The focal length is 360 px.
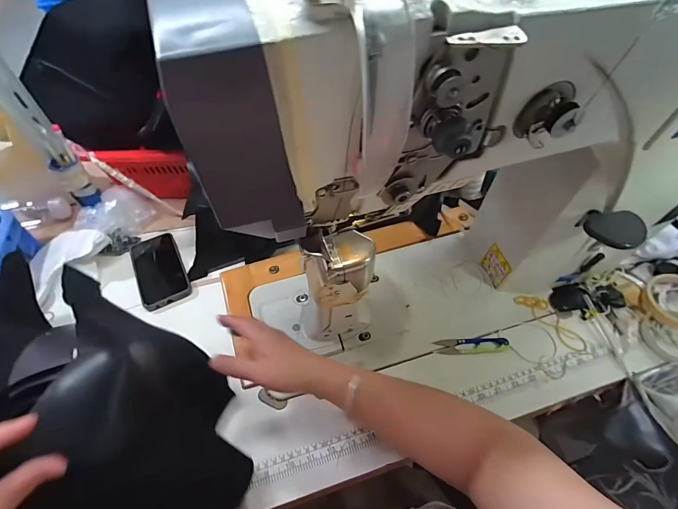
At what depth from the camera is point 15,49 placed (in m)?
0.52

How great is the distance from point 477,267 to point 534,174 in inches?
7.90

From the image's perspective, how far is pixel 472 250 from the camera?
58.6cm

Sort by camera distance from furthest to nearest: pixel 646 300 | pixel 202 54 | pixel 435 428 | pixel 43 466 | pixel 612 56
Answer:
pixel 646 300, pixel 435 428, pixel 43 466, pixel 612 56, pixel 202 54

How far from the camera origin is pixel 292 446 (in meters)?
0.43

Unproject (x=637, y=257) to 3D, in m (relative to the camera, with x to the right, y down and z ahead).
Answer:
(0.470, 0.006, 0.568)

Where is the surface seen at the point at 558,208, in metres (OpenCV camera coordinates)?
(0.241, -0.049, 0.398)

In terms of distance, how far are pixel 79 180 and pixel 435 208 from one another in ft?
1.93

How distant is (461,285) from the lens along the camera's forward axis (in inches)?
21.85

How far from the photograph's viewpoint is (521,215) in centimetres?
44.9

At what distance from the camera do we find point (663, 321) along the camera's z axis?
0.49 meters

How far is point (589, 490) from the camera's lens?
0.28 m

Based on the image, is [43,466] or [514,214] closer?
[43,466]

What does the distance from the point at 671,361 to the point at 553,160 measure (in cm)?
34.2

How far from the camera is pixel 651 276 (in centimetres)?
54.1

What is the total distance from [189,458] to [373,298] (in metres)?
0.31

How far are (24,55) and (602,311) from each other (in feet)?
2.92

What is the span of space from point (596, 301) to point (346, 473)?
0.43 metres

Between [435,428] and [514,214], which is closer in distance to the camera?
[435,428]

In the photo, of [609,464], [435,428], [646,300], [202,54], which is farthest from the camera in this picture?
[609,464]

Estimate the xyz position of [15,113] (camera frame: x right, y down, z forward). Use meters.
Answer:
(-0.466, -0.201, 0.543)

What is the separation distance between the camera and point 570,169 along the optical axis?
0.36m

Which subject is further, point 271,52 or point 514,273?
point 514,273
